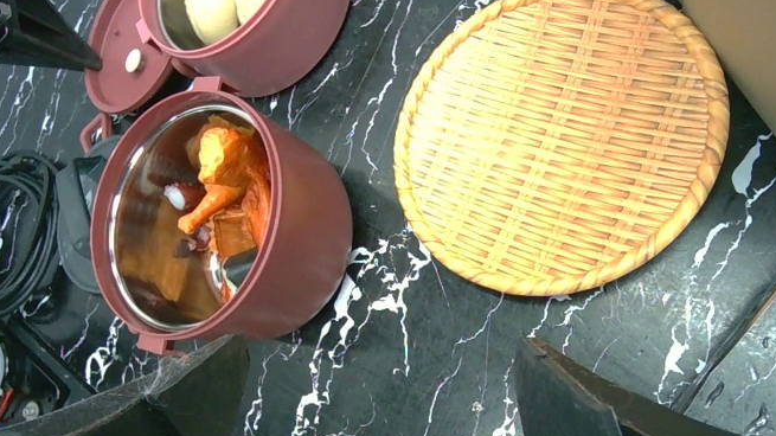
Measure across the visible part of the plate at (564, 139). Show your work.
True span ≈ 17.6 cm
Opposite edges: (395, 146), (725, 146)
Span in the image = 725 - 395 = 330 px
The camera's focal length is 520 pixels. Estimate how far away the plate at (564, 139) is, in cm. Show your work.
Depth = focal length * true span / span in the image = 520 * 17.6 / 330 = 27.7 cm
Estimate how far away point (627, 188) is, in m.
0.268
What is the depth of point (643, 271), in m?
0.272
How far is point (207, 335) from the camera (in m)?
0.279
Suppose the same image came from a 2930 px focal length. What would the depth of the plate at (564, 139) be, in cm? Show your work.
Depth = focal length * true span / span in the image = 2930 * 17.6 / 330 = 156.3 cm
